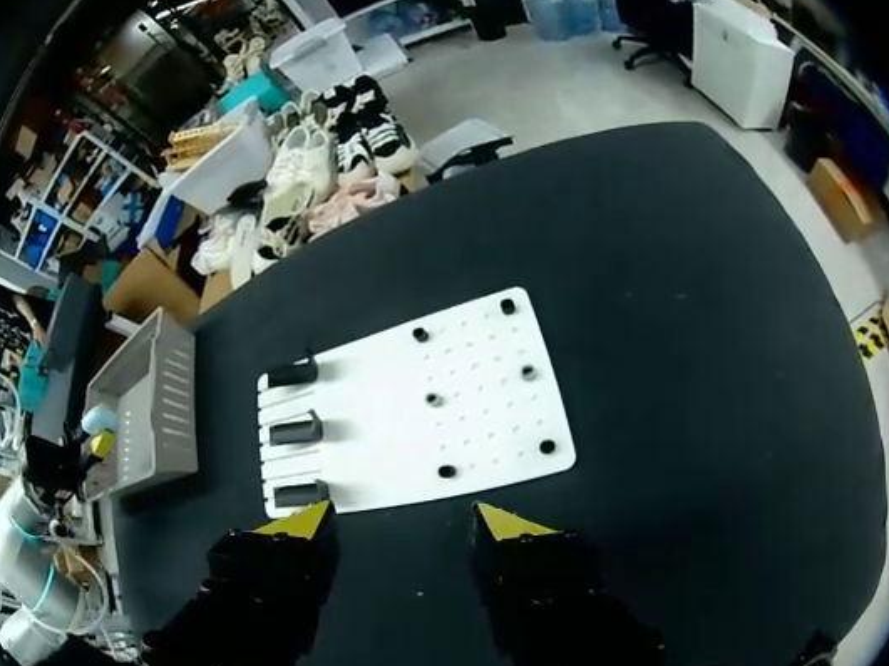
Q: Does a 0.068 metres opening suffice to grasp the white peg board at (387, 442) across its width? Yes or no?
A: No
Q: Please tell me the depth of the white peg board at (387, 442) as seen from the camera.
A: 30.1 centimetres
